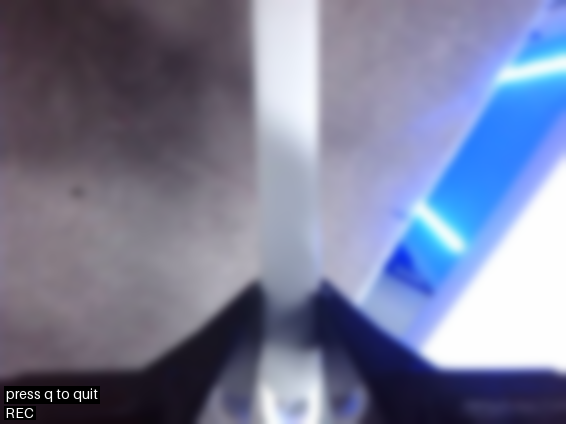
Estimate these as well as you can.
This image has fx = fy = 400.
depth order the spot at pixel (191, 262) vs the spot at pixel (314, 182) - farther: the spot at pixel (191, 262)
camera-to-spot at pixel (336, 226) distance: 0.207 m
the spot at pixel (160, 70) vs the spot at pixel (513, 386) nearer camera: the spot at pixel (513, 386)
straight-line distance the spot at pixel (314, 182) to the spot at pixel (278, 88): 0.027 m
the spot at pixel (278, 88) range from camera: 0.107 m
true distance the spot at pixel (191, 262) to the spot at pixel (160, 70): 0.094 m
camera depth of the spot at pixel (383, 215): 0.207 m
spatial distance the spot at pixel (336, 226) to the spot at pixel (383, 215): 0.025 m
